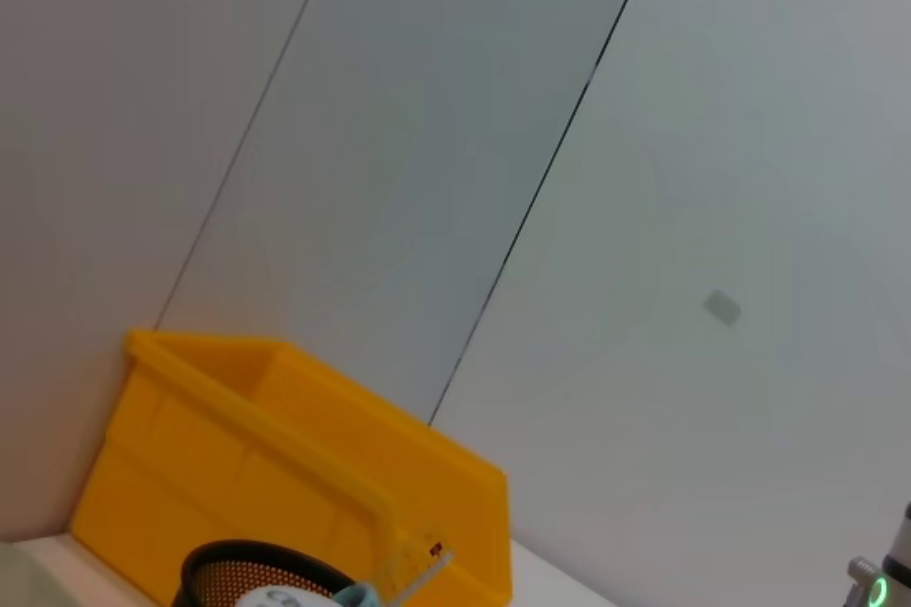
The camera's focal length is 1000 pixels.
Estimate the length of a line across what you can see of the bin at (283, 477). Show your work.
True size: about 22.5 cm
Edges: (90, 468), (498, 468)
Size in the image = 498 - 90 = 408 px
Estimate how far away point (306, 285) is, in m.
0.67
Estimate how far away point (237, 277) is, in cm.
60.0
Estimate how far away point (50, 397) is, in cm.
51.0
